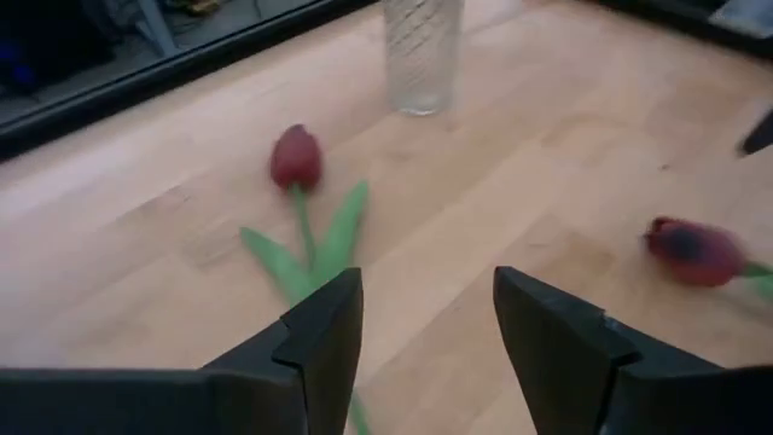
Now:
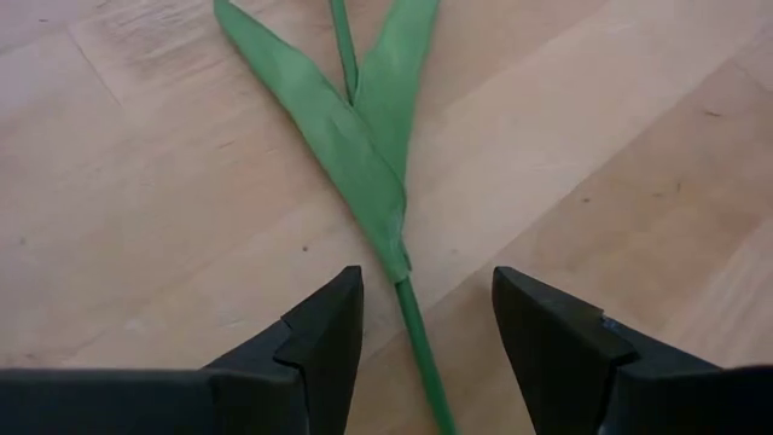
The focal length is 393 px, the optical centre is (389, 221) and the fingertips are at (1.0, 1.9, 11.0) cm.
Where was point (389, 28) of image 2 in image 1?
[332, 231]
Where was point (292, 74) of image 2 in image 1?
[282, 262]
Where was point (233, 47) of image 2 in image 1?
[251, 252]
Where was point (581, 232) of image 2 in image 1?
[454, 329]
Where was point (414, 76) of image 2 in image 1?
[345, 255]
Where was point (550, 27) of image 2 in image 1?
[431, 211]
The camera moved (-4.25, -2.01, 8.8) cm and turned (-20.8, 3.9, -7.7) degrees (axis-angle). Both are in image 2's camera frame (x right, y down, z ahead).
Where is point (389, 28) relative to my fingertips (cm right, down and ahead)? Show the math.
Same point in image 1: (332, 231)
Lens distortion: small
Without the rotation = (332, 231) rotated by (20.8, -3.9, 7.7) degrees = (309, 72)
Disparity in x = 309 − 389 = -80 px
Pixels from centre = 309 − 389 = -80 px
Depth = (focal length × move right − pixels from centre × move ahead) ÷ disparity = (393 × (-4.25) − (-80) × 8.8) ÷ (-80) = (-1670.25 − (-704)) ÷ (-80) = -966.25 ÷ (-80) = 12.1 cm
Right of the camera = (x − centre x) × depth ÷ focal length = (389 − 389) × 12.1 ÷ 393 = 0.0 cm
Down from the camera = (y − centre y) × depth ÷ focal length = (28 − 221) × 12.1 ÷ 393 = -5.9 cm
From the fingertips = (right, down, depth) − fingertips = (0.0, -5.9, 12.1) − (1.0, 1.9, 11.0) = (-1.0, -7.8, 1.1) cm
Would closing now pinch that exact spot? no
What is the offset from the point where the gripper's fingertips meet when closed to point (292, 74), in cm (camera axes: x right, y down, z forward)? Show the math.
Same point in image 1: (282, 262)
Lens distortion: small
Without the rotation = (282, 262) rotated by (20.8, -3.9, 7.7) degrees = (253, 99)
Disparity in x = 253 − 292 = -39 px
Pixels from centre = 253 − 389 = -136 px
Depth = (focal length × move right − pixels from centre × move ahead) ÷ disparity = (393 × (-4.25) − (-136) × 8.8) ÷ (-39) = (-1670.25 − (-1196.8)) ÷ (-39) = -473.45 ÷ (-39) = 12.1 cm
Right of the camera = (x − centre x) × depth ÷ focal length = (292 − 389) × 12.1 ÷ 393 = -3.0 cm
Down from the camera = (y − centre y) × depth ÷ focal length = (74 − 221) × 12.1 ÷ 393 = -4.5 cm
From the fingertips = (right, down, depth) − fingertips = (-3.0, -4.5, 12.1) − (1.0, 1.9, 11.0) = (-4.0, -6.4, 1.1) cm
Would closing now pinch that exact spot? no
